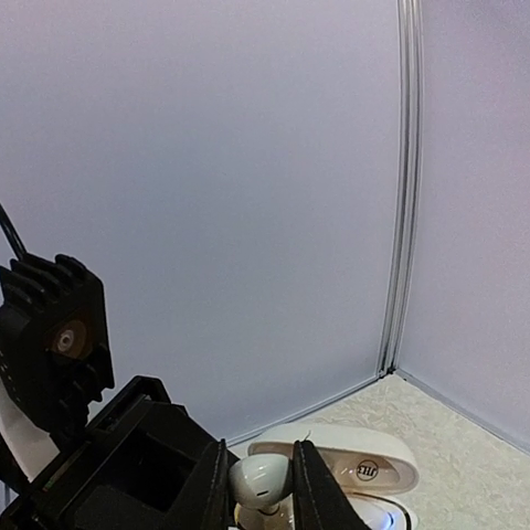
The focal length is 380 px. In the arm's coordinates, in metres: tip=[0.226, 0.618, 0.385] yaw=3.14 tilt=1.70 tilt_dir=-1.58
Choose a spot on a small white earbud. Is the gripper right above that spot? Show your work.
Small white earbud: pixel (261, 477)
Going straight down, the gripper lands at: (258, 457)
Offset right in the image: about 0.001 m
Offset up in the image: about -0.006 m
Image right, in the arm's axes = (cos(yaw), sin(yaw)) = (cos(3.14), sin(3.14)) = (-1.000, 0.002)
Image up, in the arm's axes = (-sin(yaw), cos(yaw)) = (-0.002, -1.000)
Move = offset right * image right + offset up * image up = 0.001 * (-1.000, 0.002) + (-0.006) * (-0.002, -1.000) = (-0.001, 0.006) m
Goal = tip + move = (0.226, 0.618) + (-0.001, 0.006) = (0.225, 0.624) m
Length of the move = sqrt((-0.001)^2 + 0.006^2) = 0.006 m
Lined up (within 0.02 m)? 0.006 < 0.02, so yes
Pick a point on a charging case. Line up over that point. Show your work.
Charging case: pixel (371, 464)
Going straight down, the gripper lands at: (258, 457)
Offset right in the image: about 0.031 m
Offset up in the image: about -0.003 m
Image right, in the arm's axes = (cos(yaw), sin(yaw)) = (cos(3.14), sin(3.14)) = (-1.000, 0.002)
Image up, in the arm's axes = (-sin(yaw), cos(yaw)) = (-0.002, -1.000)
Move = offset right * image right + offset up * image up = 0.031 * (-1.000, 0.002) + (-0.003) * (-0.002, -1.000) = (-0.031, 0.003) m
Goal = tip + move = (0.226, 0.618) + (-0.031, 0.003) = (0.195, 0.621) m
Length of the move = sqrt((-0.031)^2 + 0.003^2) = 0.031 m
Lined up already (within 0.02 m)? 0.031 >= 0.02, so no
